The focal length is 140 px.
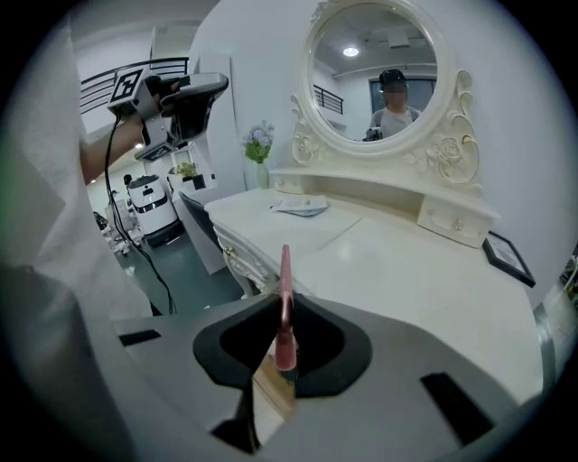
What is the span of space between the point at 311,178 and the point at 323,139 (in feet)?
0.505

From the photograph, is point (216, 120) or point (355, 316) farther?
point (216, 120)

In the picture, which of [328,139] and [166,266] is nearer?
[328,139]

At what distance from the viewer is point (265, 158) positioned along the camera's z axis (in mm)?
606

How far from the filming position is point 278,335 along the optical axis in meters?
0.093

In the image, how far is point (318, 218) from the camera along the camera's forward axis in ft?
1.041

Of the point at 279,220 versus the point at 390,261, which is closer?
the point at 390,261

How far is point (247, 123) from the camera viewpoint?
784 millimetres

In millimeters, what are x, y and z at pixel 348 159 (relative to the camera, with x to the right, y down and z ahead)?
(201, -241, 419)

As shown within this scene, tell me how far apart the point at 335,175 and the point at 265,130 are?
0.366 m

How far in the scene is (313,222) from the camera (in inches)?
11.85

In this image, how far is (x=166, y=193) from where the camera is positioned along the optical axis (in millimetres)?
1773

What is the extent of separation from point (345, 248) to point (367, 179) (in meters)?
0.213

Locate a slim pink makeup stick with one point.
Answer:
(285, 297)

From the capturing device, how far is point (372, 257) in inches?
7.40

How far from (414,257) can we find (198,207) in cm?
77.8

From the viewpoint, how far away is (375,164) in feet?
1.187

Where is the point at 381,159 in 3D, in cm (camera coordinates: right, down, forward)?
(27.6, -21.0, 33.9)
